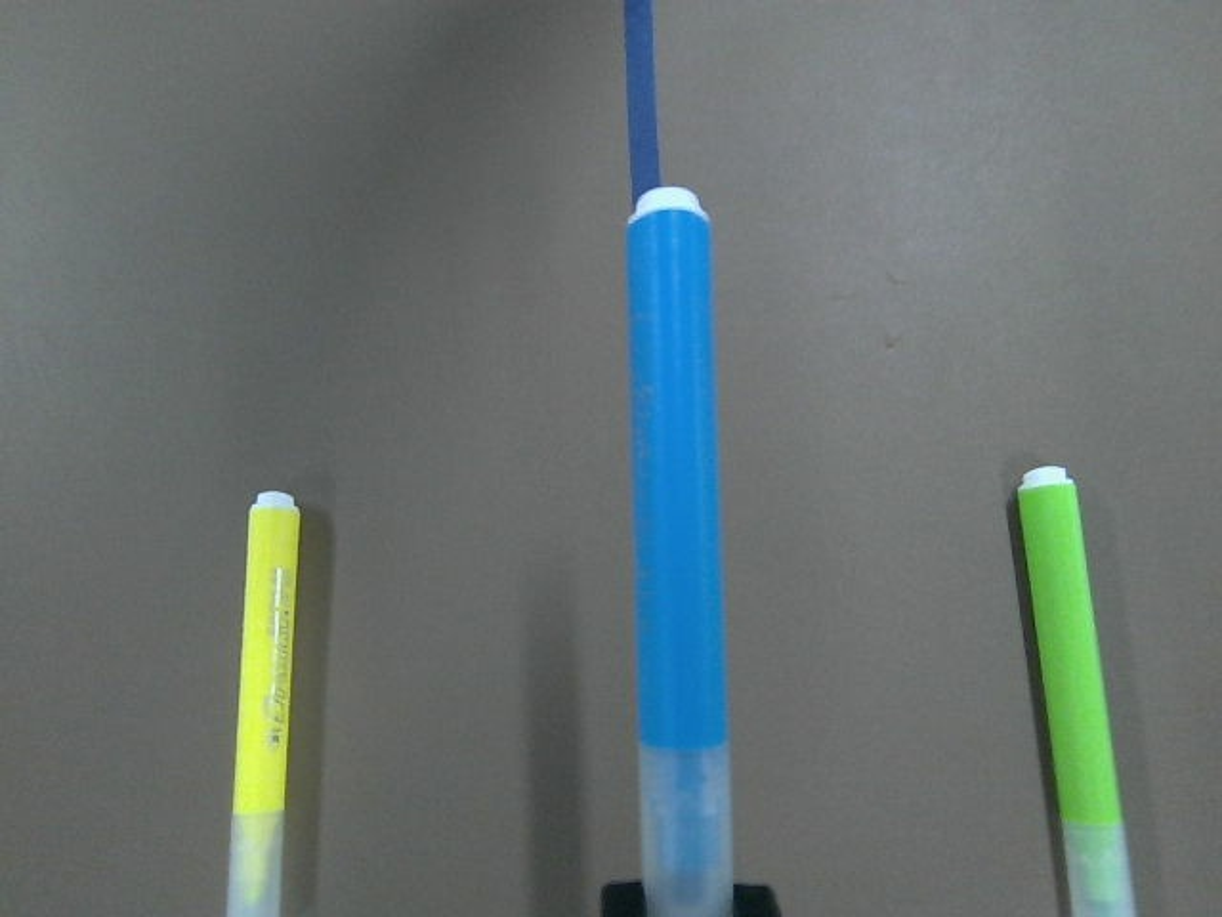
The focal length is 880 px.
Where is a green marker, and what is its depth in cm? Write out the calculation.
Pixel: (1070, 648)
Opposite edges: (1046, 697), (1104, 689)
Size in the image = sqrt((1104 - 1046)^2 + (697 - 689)^2) = 59 px
Physical size: about 1.5 cm
Distance from the camera = focal length * physical size / size in the image = 880 * 1.5 / 59 = 22.4 cm
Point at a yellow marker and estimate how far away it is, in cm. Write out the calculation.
Pixel: (268, 648)
Opposite edges: (237, 703), (292, 706)
Size in the image = sqrt((292 - 237)^2 + (706 - 703)^2) = 55 px
Physical size: about 1.6 cm
Distance from the camera = focal length * physical size / size in the image = 880 * 1.6 / 55 = 25.6 cm
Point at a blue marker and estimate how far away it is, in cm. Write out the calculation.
Pixel: (676, 499)
Opposite edges: (635, 554), (717, 551)
Size in the image = sqrt((717 - 635)^2 + (554 - 551)^2) = 82 px
Physical size: about 1.4 cm
Distance from the camera = focal length * physical size / size in the image = 880 * 1.4 / 82 = 15.0 cm
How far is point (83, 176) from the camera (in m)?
0.34
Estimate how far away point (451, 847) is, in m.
0.27
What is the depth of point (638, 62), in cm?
31.2
